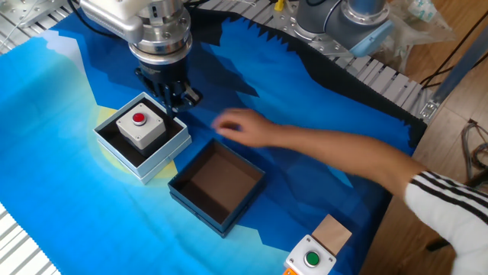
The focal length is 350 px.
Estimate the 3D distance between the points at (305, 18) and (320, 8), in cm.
6.3
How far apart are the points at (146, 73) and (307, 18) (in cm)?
58.9
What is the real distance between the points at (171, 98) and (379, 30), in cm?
54.3
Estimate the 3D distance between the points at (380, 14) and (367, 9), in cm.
3.6
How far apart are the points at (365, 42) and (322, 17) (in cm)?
13.6
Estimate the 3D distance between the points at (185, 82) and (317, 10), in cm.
52.2
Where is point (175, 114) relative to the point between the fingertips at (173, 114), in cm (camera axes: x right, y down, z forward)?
0.8, 0.1, -2.2
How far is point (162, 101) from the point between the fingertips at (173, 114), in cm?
4.8
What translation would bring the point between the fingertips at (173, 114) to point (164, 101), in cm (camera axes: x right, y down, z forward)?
-0.7, -1.9, -4.5
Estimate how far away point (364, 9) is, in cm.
79.7
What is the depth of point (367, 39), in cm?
84.8
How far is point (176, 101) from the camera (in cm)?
60.1
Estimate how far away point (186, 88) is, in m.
0.552
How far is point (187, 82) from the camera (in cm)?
55.4
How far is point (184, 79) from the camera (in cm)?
54.1
